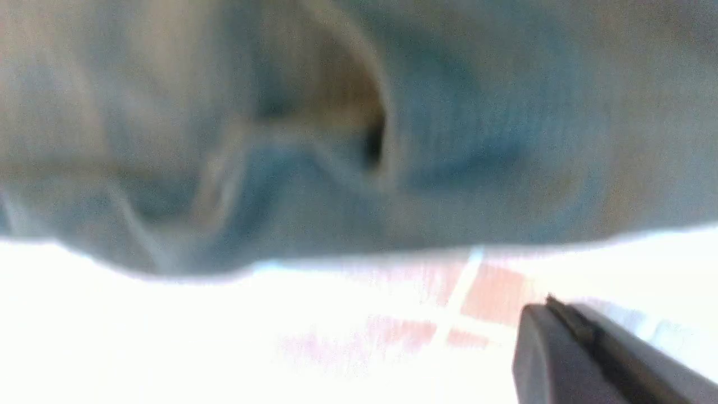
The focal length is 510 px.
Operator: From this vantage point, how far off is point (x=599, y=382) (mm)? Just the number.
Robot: 89
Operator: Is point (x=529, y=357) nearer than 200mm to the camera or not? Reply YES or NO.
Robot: YES
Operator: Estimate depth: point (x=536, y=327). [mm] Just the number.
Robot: 98
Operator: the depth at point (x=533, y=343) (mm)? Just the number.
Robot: 96
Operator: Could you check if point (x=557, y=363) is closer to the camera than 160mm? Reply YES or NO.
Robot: YES
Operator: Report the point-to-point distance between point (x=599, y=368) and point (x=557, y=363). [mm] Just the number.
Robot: 8
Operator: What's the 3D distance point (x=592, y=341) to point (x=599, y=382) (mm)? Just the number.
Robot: 8
